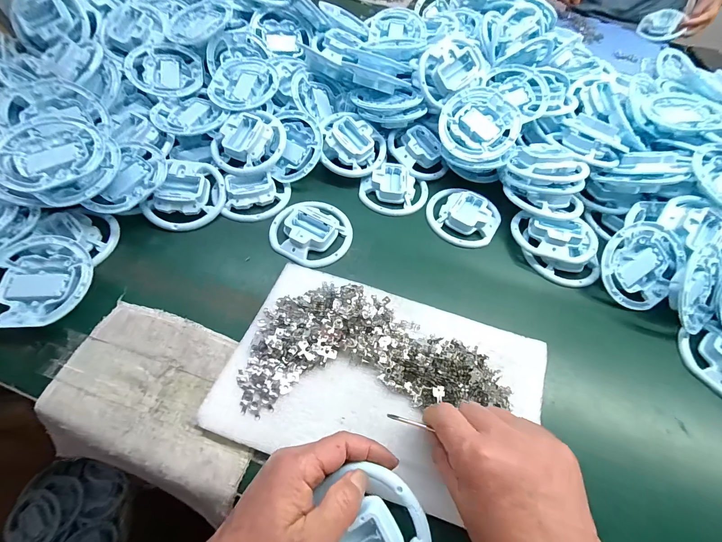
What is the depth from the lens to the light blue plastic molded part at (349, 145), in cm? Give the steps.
Edge pixels: (322, 145), (386, 146)
Physical span parallel to the image plane ≈ 9.2 cm
Span in the image = √((386 − 322)² + (146 − 145)²) = 64 px
Focal length ≈ 320 px
Depth = focal length × physical span / span in the image = 320 × 9.2 / 64 = 46.0 cm
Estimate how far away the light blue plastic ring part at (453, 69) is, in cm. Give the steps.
Edge pixels: (419, 88), (478, 47)
Physical span parallel to the image plane ≈ 10.5 cm
Span in the image = √((478 − 419)² + (88 − 47)²) = 72 px
Depth = focal length × physical span / span in the image = 320 × 10.5 / 72 = 46.7 cm
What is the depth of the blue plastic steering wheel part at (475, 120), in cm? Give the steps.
Edge pixels: (438, 124), (521, 124)
Physical span parallel to the image plane ≈ 11.7 cm
Span in the image = 521 − 438 = 83 px
Depth = focal length × physical span / span in the image = 320 × 11.7 / 83 = 45.1 cm
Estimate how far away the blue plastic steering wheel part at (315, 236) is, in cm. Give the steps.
Edge pixels: (268, 234), (353, 234)
Physical span parallel to the image plane ≈ 10.8 cm
Span in the image = 353 − 268 = 85 px
Depth = focal length × physical span / span in the image = 320 × 10.8 / 85 = 40.7 cm
